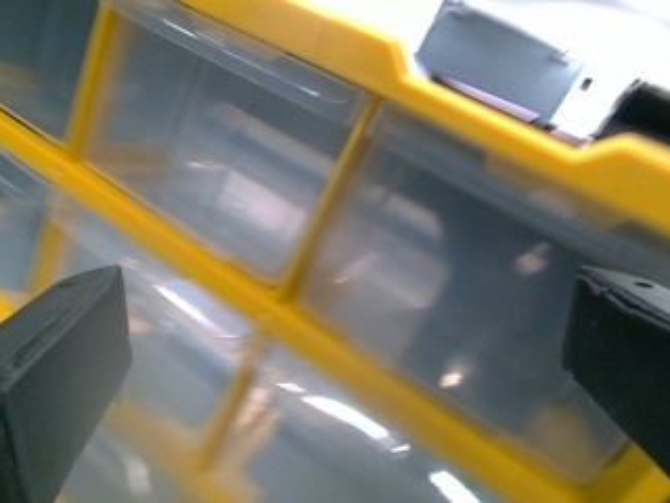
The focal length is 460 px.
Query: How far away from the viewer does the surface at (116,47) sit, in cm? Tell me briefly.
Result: The camera is separated from the surface at (116,47) by 18.4 centimeters.
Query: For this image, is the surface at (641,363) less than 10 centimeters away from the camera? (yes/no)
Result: yes
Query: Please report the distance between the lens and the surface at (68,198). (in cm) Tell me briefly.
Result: From where the picture was taken, the surface at (68,198) is about 19.9 centimeters away.
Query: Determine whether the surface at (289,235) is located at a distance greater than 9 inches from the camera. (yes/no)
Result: no
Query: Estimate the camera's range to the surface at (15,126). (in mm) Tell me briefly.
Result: The z-distance from the camera to the surface at (15,126) is 210 millimeters.
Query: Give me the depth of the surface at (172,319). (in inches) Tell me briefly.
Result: From the viewpoint of this photo, the surface at (172,319) is 7.4 inches away.
